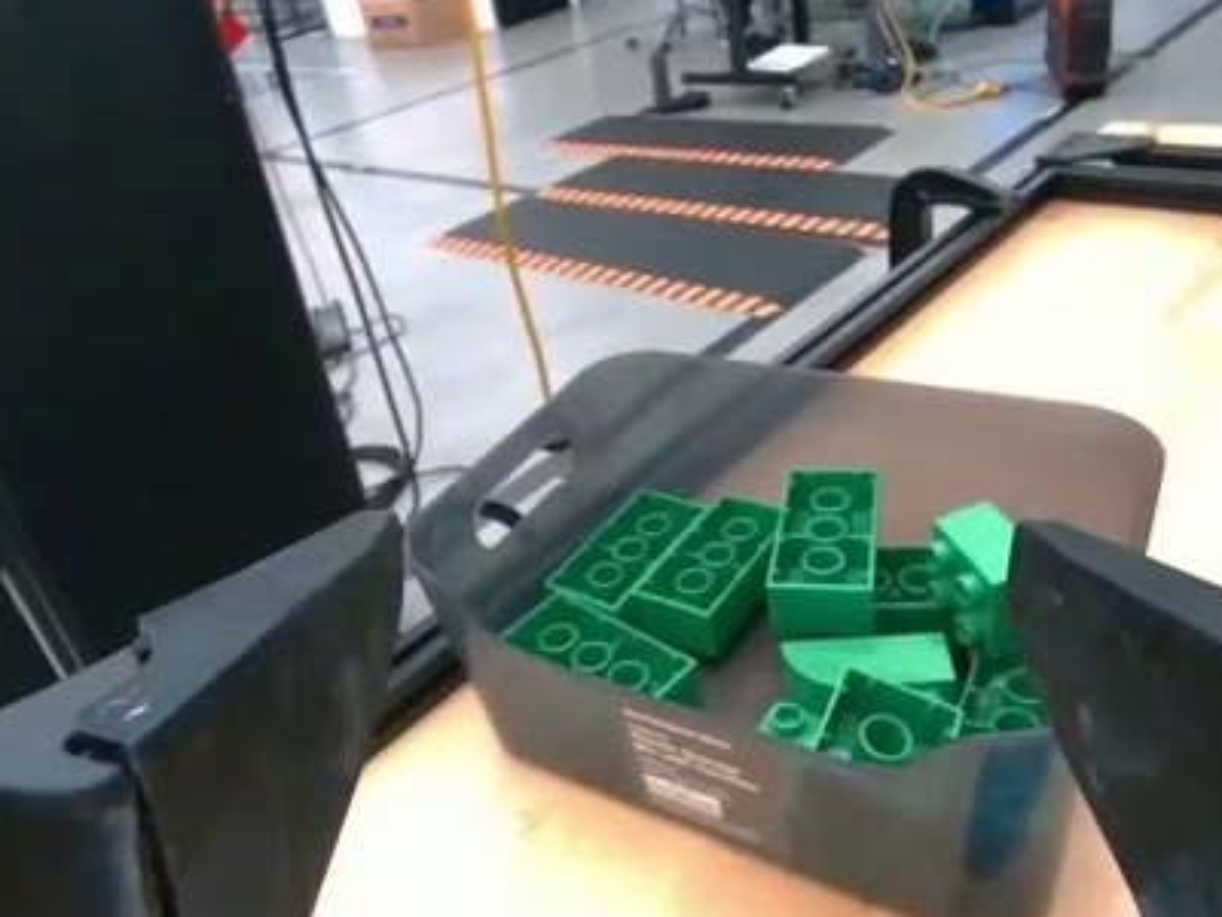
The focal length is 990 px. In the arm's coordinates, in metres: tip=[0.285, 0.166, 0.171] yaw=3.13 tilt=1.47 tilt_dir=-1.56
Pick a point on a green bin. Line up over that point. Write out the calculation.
Green bin: at (853, 735)
Where the gripper would land: below the image
Gap right in the image ≈ 0.031 m
Gap up in the image ≈ 0.103 m
Image right, in the arm's axes = (cos(yaw), sin(yaw)) = (cos(3.13), sin(3.13)) = (-1.000, 0.012)
Image up, in the arm's axes = (-sin(yaw), cos(yaw)) = (-0.012, -1.000)
Move = gap right × image right + gap up × image up = 0.031 × (-1.000, 0.012) + 0.103 × (-0.012, -1.000) = (-0.032, -0.103) m
New position = tip + move = (0.285, 0.166) + (-0.032, -0.103) = (0.253, 0.063) m
Length of the move = √((-0.032)² + (-0.103)²) = 0.108 m
Already lined up (within 0.02 m)? 0.108 ≥ 0.02, so no
